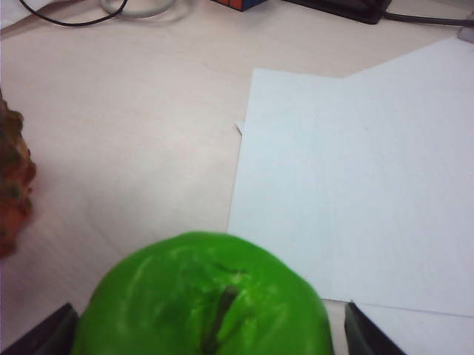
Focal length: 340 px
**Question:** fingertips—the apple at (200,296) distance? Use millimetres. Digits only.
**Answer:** 10

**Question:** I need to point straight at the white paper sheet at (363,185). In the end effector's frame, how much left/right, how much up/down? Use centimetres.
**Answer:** right 8.3, down 3.4

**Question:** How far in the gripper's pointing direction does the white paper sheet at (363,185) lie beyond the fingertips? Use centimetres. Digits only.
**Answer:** 11.8

